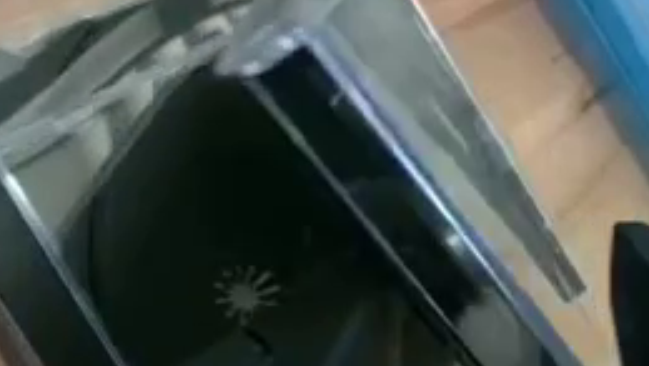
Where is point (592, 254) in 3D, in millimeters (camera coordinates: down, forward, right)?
(27, 294, 100)

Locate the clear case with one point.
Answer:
(384, 204)

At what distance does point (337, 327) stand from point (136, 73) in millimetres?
172

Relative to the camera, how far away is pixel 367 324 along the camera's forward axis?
79 mm

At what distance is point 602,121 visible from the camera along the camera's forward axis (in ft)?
1.021

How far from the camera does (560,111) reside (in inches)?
11.97

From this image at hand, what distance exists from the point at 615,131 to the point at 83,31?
7.90 inches

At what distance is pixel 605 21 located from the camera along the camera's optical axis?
0.314 meters

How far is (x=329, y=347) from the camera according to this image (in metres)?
0.072

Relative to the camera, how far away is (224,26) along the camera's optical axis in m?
0.251

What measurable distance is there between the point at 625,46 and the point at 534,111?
0.054 metres

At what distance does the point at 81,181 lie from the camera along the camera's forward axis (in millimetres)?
219

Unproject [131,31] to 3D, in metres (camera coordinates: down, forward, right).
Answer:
(-0.044, 0.238, -0.054)

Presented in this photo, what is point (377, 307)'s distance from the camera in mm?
84
